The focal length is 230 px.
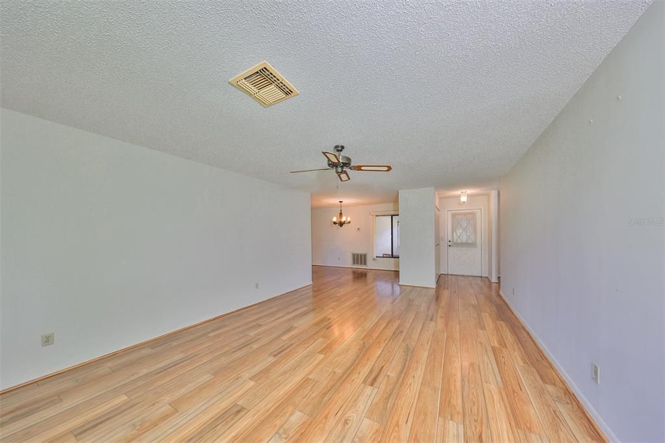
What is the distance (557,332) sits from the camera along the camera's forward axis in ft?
6.81

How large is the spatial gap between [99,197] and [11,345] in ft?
4.72

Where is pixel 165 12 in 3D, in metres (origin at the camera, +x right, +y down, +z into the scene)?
(-0.82, -1.02, 1.10)

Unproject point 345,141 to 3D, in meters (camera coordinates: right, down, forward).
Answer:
(0.15, -0.93, 2.63)

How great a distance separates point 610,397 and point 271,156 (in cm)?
364

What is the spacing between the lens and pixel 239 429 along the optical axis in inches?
59.2

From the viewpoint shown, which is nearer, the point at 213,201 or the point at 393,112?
the point at 393,112

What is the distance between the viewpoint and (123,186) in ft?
8.66

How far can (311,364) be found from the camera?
2.23 meters

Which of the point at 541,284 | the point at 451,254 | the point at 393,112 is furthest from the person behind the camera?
the point at 451,254

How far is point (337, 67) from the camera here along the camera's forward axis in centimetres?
147

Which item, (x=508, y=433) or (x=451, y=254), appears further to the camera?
(x=451, y=254)

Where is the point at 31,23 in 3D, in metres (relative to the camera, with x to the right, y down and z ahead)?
(-1.55, -1.02, 1.16)

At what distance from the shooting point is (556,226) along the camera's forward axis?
2.11m

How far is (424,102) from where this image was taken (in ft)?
6.13

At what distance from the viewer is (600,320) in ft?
4.78

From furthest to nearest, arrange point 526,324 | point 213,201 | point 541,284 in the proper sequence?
1. point 213,201
2. point 526,324
3. point 541,284

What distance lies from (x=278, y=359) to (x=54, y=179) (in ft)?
9.23

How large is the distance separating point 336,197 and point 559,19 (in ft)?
18.3

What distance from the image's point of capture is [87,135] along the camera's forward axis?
2.39m

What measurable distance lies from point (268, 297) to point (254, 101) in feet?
12.3

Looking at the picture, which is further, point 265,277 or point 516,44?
point 265,277

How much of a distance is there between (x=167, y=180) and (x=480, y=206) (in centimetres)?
717
